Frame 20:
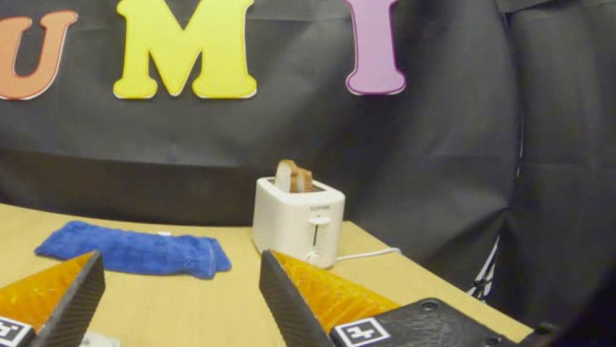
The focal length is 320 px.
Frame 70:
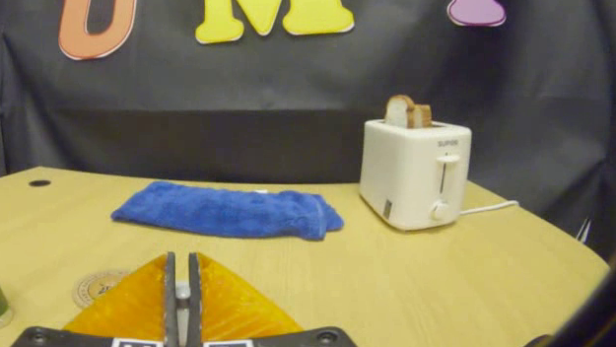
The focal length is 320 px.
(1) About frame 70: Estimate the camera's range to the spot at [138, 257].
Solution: 13.6 inches
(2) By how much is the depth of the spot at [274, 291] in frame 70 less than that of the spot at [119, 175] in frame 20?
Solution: 13.9 inches
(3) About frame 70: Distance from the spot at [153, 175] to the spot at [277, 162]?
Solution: 12.5 inches
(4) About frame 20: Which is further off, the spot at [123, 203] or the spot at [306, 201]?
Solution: The spot at [123, 203]
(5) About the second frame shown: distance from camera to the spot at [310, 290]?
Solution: 12.7 inches
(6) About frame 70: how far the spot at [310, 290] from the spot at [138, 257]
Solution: 8.2 inches
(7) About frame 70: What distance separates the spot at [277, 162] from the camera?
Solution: 27.3 inches
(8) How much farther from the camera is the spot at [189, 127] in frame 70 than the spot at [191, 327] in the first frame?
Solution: 12.5 inches
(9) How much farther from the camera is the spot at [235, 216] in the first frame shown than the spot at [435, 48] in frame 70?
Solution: 6.4 inches
